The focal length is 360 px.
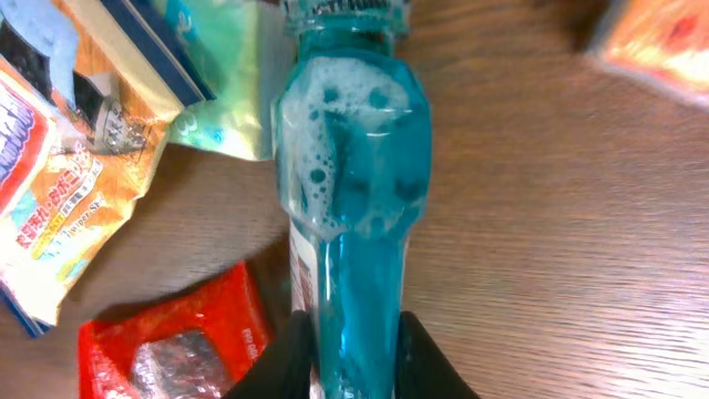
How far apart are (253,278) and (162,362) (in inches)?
2.27

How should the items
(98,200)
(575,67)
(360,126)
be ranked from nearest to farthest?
(360,126)
(575,67)
(98,200)

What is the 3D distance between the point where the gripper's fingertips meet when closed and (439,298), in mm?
55

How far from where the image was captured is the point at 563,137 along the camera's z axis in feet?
0.364

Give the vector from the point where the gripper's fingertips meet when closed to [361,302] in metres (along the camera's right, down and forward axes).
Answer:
(0.002, -0.015, -0.025)

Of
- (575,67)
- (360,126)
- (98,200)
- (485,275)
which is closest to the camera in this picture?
(360,126)

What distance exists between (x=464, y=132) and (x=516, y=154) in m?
0.018

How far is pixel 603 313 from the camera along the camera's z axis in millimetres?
118

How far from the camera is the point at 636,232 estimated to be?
0.109 metres

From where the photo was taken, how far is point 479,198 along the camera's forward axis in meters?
0.124

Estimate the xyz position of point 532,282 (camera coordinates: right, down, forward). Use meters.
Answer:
(0.063, 0.029, 0.124)

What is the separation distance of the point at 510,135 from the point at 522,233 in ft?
0.109

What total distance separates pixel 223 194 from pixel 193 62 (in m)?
0.065

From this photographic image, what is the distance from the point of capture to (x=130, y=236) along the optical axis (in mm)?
193

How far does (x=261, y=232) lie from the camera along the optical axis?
0.527 feet

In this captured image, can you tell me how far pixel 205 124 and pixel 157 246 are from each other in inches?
3.86

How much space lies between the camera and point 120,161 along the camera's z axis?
14.2 centimetres

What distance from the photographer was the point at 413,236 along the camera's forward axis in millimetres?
136

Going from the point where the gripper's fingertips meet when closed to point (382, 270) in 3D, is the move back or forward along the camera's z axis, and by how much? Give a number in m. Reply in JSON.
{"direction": "back", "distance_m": 0.025}

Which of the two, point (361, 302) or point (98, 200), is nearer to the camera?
point (361, 302)

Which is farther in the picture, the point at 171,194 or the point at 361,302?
the point at 171,194

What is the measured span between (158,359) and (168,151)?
97mm

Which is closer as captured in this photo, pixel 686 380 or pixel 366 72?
pixel 366 72

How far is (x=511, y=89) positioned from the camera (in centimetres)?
11.3

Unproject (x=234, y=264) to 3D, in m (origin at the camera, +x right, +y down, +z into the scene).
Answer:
(-0.056, 0.031, 0.171)

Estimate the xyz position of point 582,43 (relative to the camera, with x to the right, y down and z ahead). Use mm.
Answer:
(67, -45, 104)

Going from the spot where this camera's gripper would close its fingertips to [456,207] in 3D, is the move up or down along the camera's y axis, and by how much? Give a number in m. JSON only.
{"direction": "up", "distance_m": 0.031}
